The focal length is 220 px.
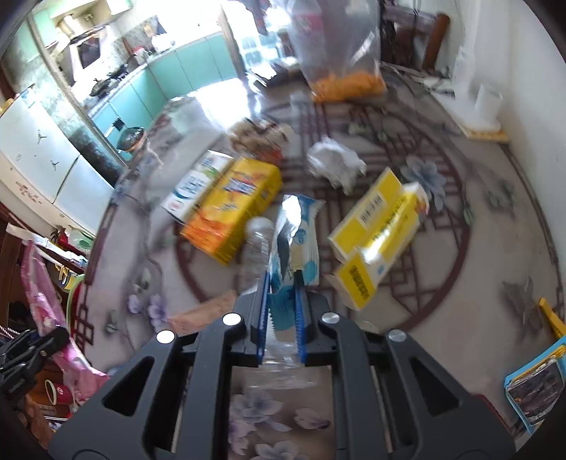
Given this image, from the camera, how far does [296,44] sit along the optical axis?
0.963ft

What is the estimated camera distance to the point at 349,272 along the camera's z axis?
0.166 meters

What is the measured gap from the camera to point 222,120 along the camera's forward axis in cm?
41.3

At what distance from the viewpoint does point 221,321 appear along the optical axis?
77 millimetres

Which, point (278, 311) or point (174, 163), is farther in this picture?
point (174, 163)

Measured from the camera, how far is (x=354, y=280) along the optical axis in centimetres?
17.1

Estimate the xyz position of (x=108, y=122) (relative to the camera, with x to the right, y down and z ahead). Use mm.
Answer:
(-1628, -930, 1398)

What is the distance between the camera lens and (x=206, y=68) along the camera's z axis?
1.964m

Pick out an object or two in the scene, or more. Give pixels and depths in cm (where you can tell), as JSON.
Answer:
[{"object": "clear plastic bottle", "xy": [256, 243]}, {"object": "yellow box", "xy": [374, 230], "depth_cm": 20.5}, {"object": "blue-and-white wrapper", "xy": [301, 230], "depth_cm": 12.1}]

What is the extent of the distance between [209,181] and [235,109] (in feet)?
0.839

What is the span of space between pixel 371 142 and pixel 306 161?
10.9 cm

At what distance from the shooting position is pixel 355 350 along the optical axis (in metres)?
0.059

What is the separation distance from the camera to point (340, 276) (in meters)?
0.162

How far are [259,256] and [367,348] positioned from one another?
0.621ft

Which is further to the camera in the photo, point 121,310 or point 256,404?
point 121,310

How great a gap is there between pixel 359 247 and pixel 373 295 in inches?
2.05

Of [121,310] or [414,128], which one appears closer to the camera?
[121,310]

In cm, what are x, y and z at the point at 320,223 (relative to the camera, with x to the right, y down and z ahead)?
(4.4, 0.2, 24.9)
